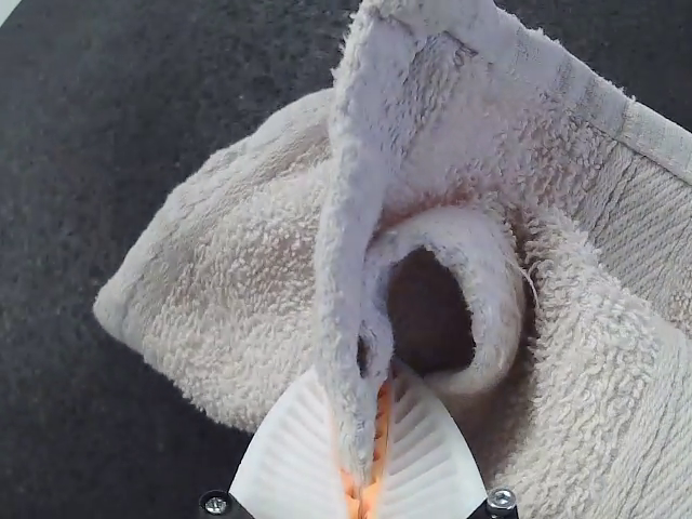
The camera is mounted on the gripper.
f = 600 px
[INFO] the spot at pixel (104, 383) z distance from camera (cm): 19.2
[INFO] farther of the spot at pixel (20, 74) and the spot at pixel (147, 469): spot at pixel (20, 74)
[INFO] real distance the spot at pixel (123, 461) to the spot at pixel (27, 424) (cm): 5.7
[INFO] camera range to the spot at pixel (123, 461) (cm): 18.2
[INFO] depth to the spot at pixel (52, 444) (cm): 19.4
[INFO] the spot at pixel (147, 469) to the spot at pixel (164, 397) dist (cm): 2.6
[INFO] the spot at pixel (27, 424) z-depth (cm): 20.1
